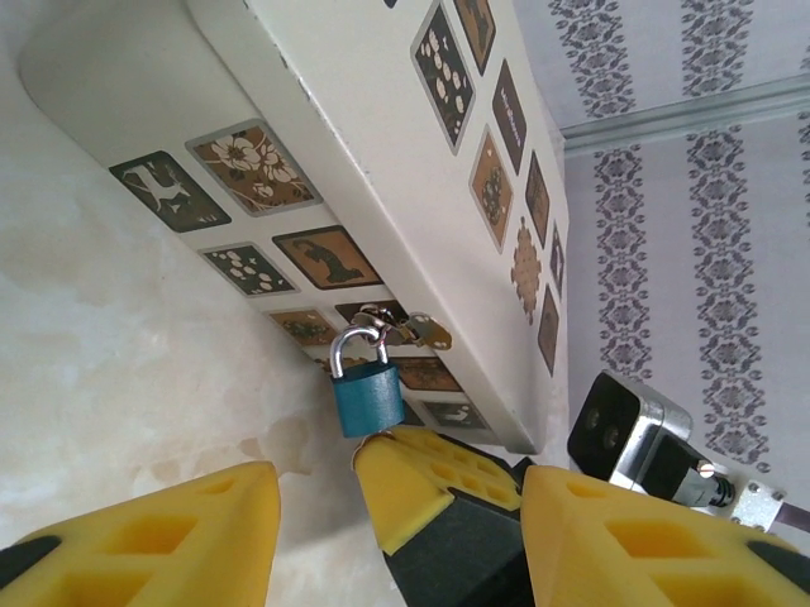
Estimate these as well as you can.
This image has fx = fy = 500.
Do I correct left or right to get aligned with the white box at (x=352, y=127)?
left
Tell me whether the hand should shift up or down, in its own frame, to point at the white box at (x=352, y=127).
up
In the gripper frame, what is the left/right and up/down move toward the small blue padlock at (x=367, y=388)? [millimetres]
left: 12 millimetres, down: 35 millimetres
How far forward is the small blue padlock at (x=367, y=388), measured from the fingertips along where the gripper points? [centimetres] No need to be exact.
8 centimetres
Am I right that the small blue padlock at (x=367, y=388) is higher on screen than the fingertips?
yes
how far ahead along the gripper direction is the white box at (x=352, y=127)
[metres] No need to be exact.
0.06 metres
